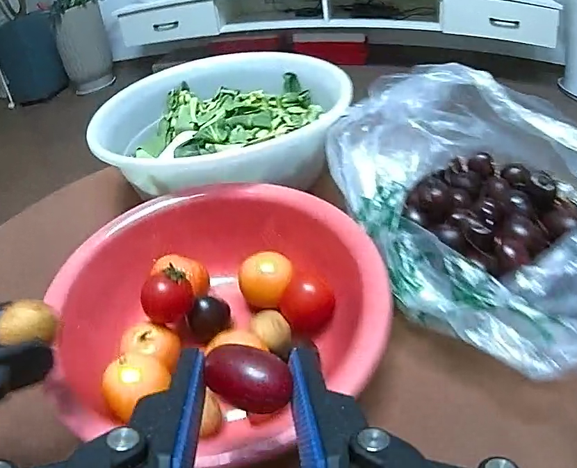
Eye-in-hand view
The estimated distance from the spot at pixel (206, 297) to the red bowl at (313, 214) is 0.083 metres.
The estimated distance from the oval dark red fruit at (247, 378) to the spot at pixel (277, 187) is 0.188 metres.
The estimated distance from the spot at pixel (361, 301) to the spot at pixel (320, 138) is 0.140 metres.
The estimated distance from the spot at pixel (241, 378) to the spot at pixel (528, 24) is 1.907 metres.
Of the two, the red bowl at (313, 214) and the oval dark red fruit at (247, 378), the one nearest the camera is the oval dark red fruit.
